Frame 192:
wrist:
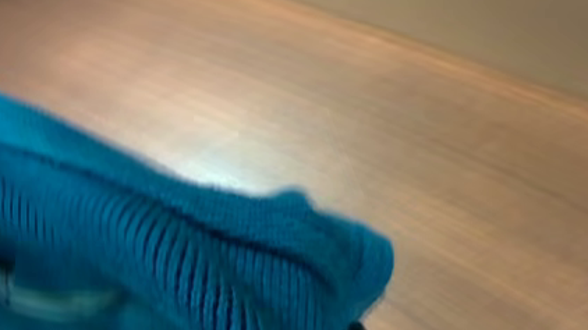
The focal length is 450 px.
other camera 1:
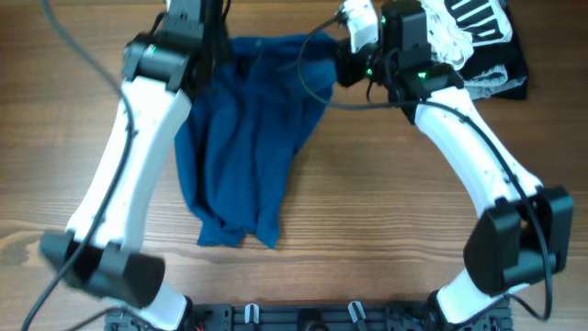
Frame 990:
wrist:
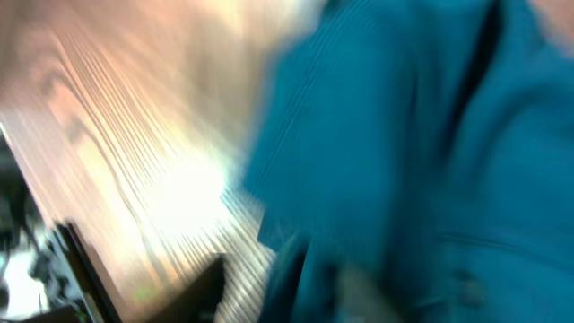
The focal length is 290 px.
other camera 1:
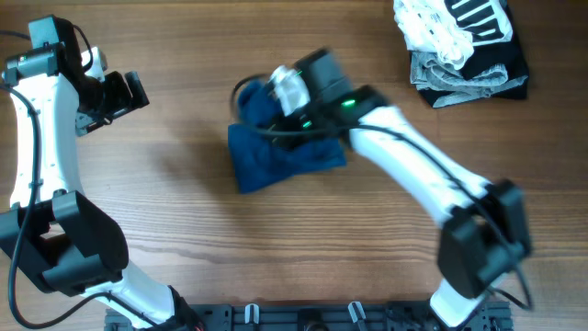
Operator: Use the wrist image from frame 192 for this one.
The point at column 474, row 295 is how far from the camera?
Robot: 0.296m
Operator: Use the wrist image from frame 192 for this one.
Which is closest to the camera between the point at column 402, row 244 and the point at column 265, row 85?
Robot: The point at column 402, row 244
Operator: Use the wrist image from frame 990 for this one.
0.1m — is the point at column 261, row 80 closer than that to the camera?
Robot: Nope
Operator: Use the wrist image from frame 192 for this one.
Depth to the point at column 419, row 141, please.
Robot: 0.373m
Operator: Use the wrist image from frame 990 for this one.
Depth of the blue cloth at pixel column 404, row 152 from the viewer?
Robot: 0.194m
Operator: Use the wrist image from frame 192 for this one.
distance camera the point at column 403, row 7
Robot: 0.399m
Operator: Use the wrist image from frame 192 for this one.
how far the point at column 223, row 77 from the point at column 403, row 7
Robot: 0.189m
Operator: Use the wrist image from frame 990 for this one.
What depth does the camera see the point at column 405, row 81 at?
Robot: 0.196m
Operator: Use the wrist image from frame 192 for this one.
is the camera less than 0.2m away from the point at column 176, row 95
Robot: Nope
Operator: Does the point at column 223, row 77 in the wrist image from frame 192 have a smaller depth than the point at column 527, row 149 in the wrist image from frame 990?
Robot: Nope
